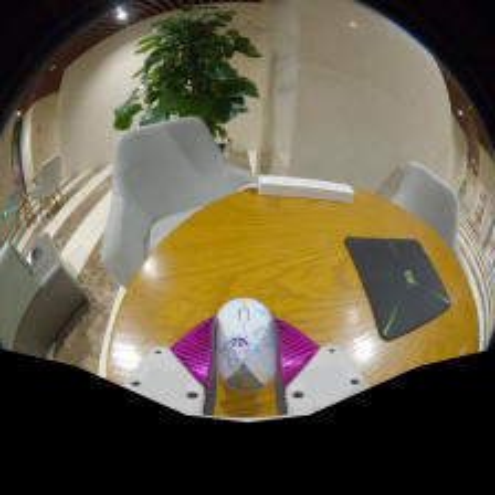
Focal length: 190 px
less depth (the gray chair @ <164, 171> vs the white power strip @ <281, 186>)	the white power strip
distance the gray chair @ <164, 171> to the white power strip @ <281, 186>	64.9 cm
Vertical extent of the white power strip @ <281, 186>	3.0 cm
